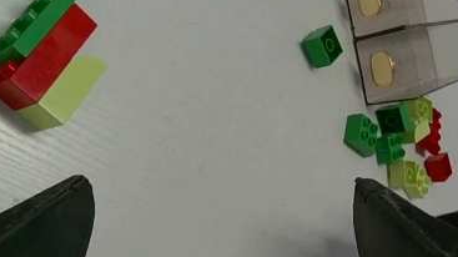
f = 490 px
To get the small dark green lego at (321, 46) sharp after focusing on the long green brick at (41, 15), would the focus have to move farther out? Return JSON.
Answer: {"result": "yes"}
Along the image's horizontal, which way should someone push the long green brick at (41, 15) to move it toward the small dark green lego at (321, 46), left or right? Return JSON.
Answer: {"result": "right"}
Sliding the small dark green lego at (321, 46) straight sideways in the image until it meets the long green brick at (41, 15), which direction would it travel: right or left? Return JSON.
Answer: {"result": "left"}
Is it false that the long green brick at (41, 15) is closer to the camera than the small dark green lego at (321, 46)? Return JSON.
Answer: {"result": "no"}
